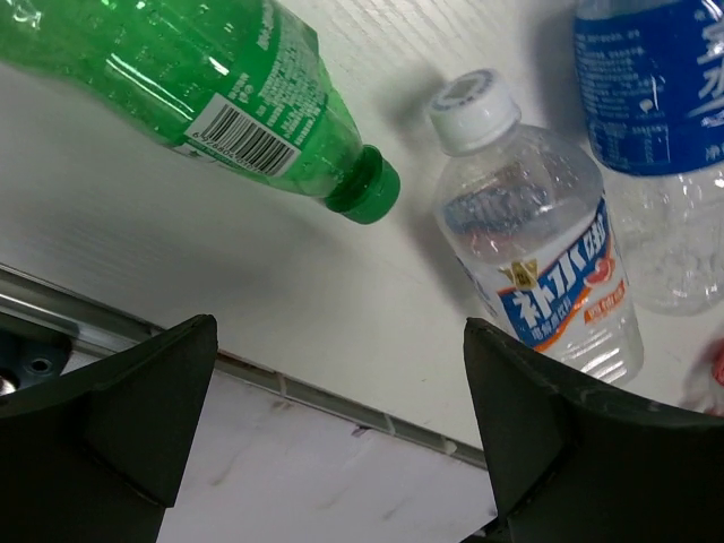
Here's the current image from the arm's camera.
Distance of pixel column 239, row 420 from the lens?
[A] 272 mm
[B] 147 mm
[C] 504 mm
Answer:
[A] 272 mm
Compare pixel column 706, row 506 with pixel column 483, row 353: which one is closer to the camera?
[A] pixel column 483, row 353
[B] pixel column 706, row 506
Answer:
[B] pixel column 706, row 506
Figure out whether pixel column 618, row 348 or pixel column 128, row 448 is nearer the camera.
[A] pixel column 128, row 448
[B] pixel column 618, row 348
Answer:
[A] pixel column 128, row 448
